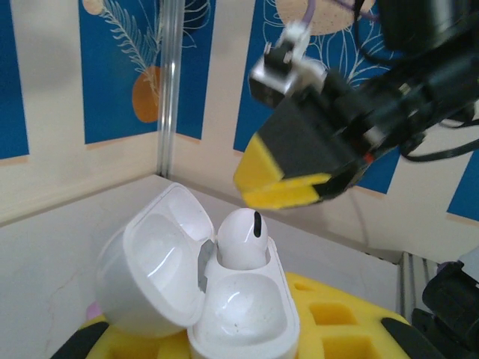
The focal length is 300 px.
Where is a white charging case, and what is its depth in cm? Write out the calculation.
Position in the image: (163, 283)
Opposite edges: (114, 235), (297, 344)
Apparent size = sqrt((297 - 114)^2 + (344 - 235)^2) = 213 px
Physical size ≈ 3.9 cm
Distance = focal length * physical size / apparent size = 300 * 3.9 / 213 = 5.5 cm
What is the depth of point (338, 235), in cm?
77.1
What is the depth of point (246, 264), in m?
0.076
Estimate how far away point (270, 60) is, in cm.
23.8
